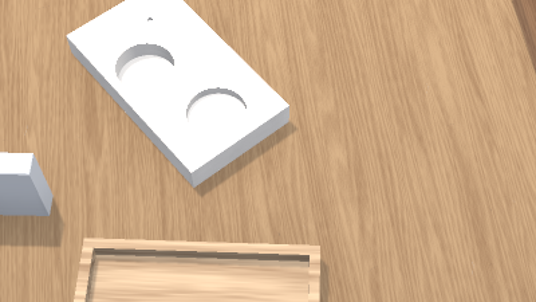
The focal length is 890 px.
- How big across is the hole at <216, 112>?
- 5cm
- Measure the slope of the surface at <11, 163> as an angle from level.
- 0 deg
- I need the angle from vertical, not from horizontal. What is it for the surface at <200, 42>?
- 90 deg
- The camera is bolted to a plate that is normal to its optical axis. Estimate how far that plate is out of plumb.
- 58 deg
